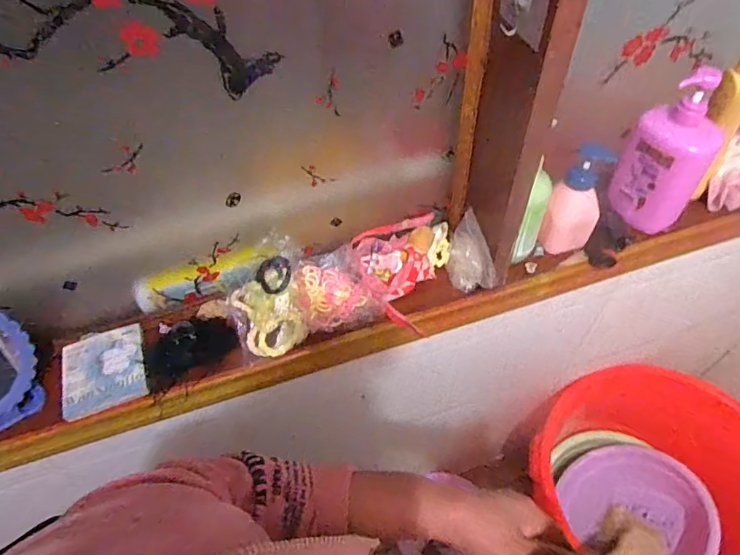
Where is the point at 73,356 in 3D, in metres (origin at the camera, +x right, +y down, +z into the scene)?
(-0.381, 0.102, 0.623)

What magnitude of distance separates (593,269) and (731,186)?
0.23m

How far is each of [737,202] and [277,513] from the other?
75.1 centimetres

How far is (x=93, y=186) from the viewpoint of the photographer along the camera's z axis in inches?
20.70

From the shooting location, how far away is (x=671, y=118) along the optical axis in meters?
0.61

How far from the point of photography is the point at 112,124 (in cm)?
47.7

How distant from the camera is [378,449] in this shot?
1.09 meters

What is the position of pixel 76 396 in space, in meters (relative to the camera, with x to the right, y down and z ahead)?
(-0.362, 0.147, 0.598)

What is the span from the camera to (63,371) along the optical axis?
61.5 centimetres

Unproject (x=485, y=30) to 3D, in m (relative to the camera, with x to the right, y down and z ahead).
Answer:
(0.117, -0.251, 0.492)

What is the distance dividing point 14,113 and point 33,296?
0.25 meters

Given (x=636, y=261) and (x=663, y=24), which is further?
(x=636, y=261)

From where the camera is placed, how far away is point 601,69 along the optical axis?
1.914 ft

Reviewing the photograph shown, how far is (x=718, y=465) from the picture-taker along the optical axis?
104.7cm

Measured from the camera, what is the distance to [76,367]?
0.62 m

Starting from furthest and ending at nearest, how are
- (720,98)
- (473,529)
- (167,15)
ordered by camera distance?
(720,98) > (473,529) > (167,15)

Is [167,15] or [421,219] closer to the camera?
[167,15]

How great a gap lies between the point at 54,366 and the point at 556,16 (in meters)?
0.68

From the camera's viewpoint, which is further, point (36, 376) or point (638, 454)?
point (638, 454)

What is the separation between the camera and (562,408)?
1.08m

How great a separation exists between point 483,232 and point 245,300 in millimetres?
324

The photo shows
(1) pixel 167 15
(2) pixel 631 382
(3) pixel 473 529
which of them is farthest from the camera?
(2) pixel 631 382

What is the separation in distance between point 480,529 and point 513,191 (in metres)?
0.34
